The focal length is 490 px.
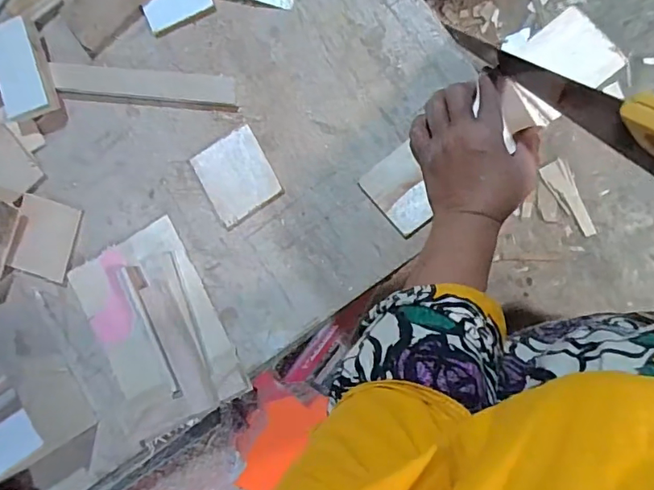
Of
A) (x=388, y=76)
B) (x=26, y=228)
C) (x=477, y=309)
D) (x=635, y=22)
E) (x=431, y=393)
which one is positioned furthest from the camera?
(x=635, y=22)

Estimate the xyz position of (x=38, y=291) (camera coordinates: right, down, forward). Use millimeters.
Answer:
(-327, 53, 568)

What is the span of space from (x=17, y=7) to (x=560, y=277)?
3.589 feet

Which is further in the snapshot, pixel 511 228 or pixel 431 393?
pixel 511 228

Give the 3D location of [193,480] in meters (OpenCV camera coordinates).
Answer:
(-0.168, 0.297, 0.633)

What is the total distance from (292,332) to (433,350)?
22.0 centimetres

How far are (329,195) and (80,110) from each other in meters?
0.296

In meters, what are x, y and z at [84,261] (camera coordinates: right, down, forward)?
(-0.268, 0.018, 0.552)

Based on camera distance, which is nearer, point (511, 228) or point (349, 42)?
point (349, 42)

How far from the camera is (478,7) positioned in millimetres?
1108

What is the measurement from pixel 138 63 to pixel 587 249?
98.1 cm

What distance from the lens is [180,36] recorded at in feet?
1.734

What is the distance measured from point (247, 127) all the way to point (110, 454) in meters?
0.390

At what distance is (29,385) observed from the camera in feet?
1.628

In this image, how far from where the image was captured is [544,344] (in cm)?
42.3

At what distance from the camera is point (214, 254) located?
52.4 cm

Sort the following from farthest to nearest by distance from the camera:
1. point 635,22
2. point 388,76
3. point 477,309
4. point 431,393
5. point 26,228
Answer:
point 635,22, point 26,228, point 388,76, point 477,309, point 431,393

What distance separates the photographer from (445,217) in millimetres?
433

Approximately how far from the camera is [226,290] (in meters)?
0.521

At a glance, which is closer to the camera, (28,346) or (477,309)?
(477,309)

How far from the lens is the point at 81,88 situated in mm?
545

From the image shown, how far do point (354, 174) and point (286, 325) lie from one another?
0.564 feet

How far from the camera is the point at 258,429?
0.679 meters
